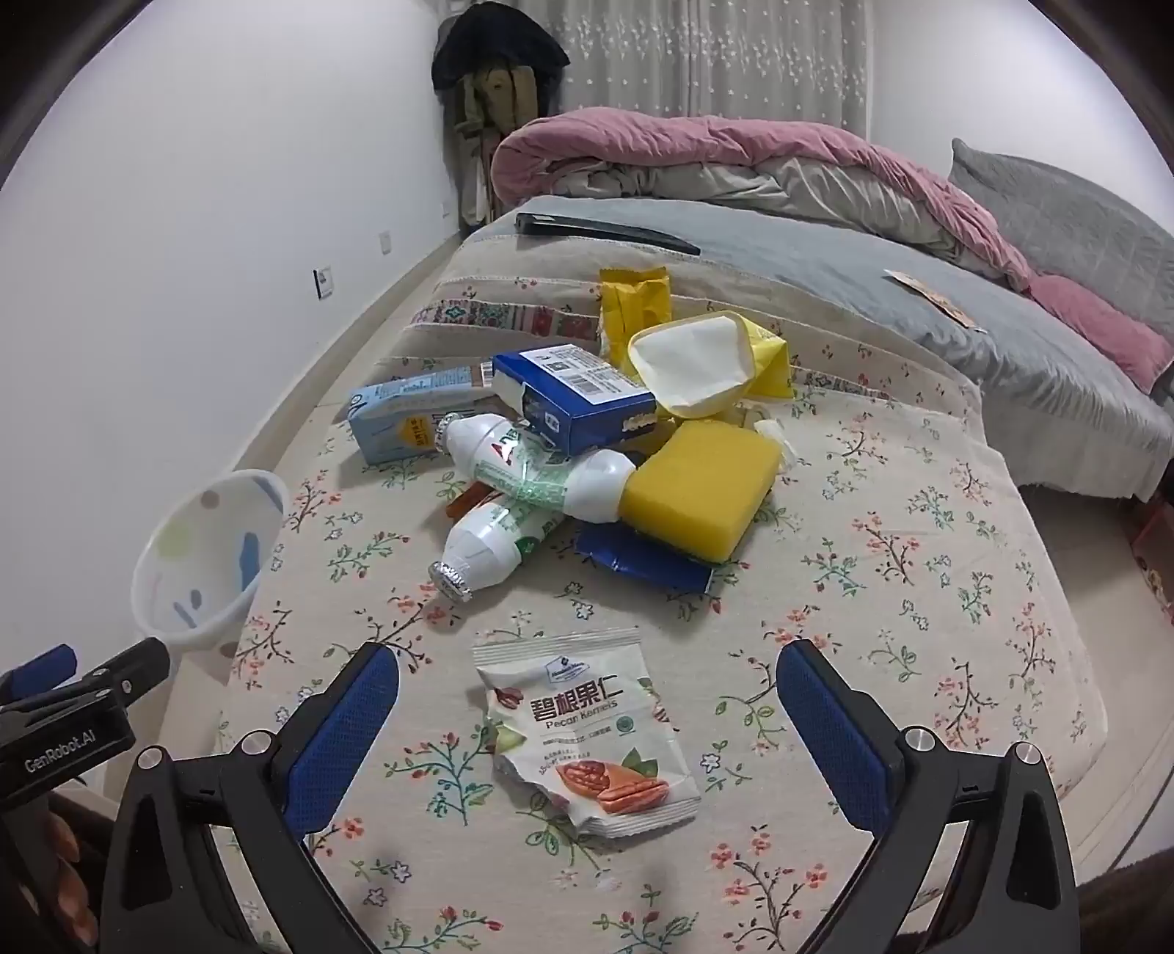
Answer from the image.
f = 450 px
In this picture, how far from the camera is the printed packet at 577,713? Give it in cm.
Roughly 18.6 cm from the viewpoint.
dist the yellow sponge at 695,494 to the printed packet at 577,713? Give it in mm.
About 114 mm, straight-line.
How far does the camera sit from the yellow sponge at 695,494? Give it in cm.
21.1 cm.
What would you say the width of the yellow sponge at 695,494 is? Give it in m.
0.059 m
